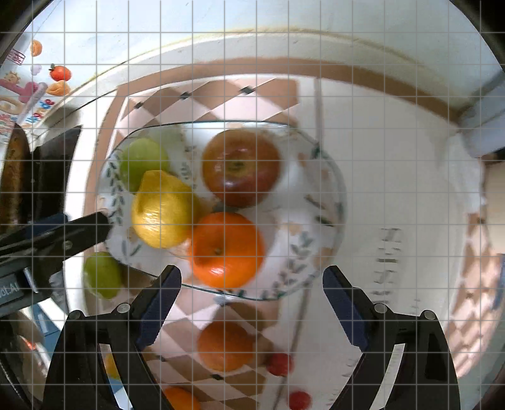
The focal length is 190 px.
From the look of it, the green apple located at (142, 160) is 15.2 centimeters from the camera.
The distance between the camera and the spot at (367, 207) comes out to 17.3 centimeters.
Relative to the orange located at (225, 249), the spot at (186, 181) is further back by 6.1 centimeters.
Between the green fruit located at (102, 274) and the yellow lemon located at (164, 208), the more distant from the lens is the green fruit.
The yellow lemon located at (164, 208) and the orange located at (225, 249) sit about 5.5 centimeters from each other.
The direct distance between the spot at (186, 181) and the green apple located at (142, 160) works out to 5.5 centimeters.
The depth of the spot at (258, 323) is 18.3 centimeters.
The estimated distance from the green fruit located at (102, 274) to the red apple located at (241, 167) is 20.0 centimeters.
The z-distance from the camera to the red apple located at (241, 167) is 12.9 centimeters.
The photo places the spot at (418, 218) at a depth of 16.2 centimeters.
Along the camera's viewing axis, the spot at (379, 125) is 17.4 centimeters out.
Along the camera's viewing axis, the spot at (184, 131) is 18.2 centimeters out.
